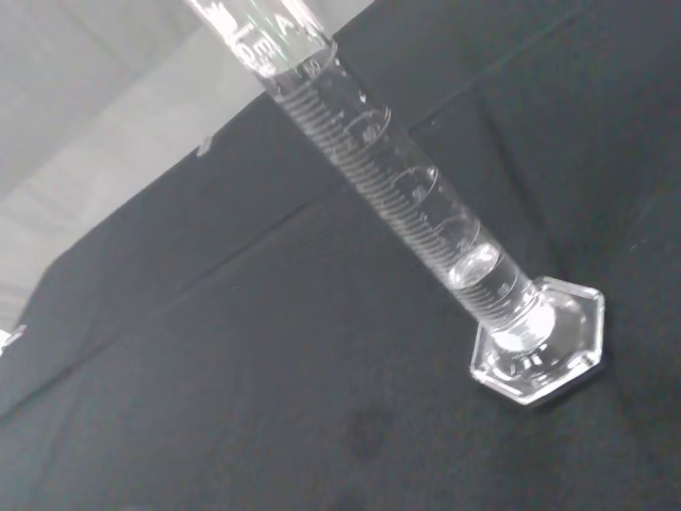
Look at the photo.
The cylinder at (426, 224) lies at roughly 0.234 metres from the camera.
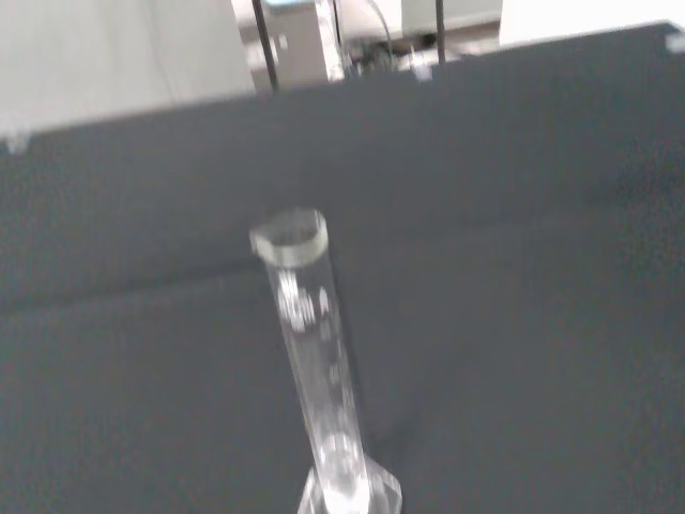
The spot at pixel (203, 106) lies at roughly 0.823 metres from the camera.
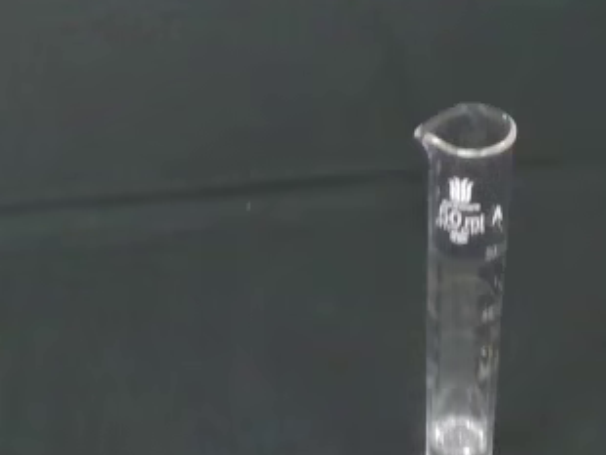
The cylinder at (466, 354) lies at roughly 0.423 metres from the camera.
